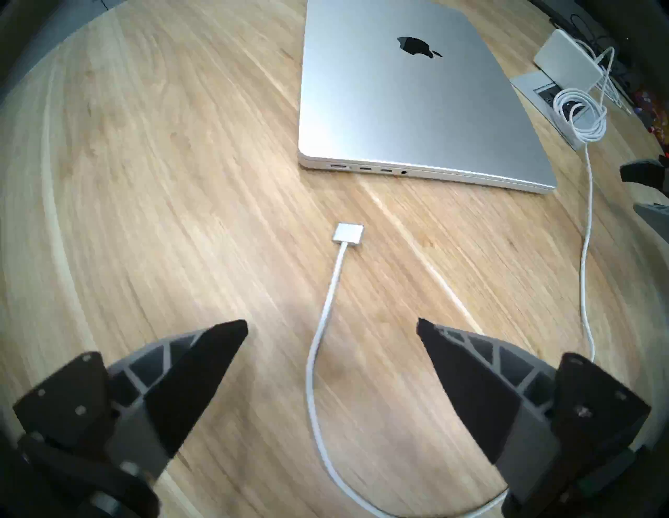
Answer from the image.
Q: Quick one: the point at 478,384 or the point at 324,100, which is farther out from the camera?
A: the point at 324,100
Q: What's the z-distance of the point at 354,356 from the camera?
A: 0.141 meters
Q: Estimate how far from the lens the point at 488,428 is.
A: 0.063 meters
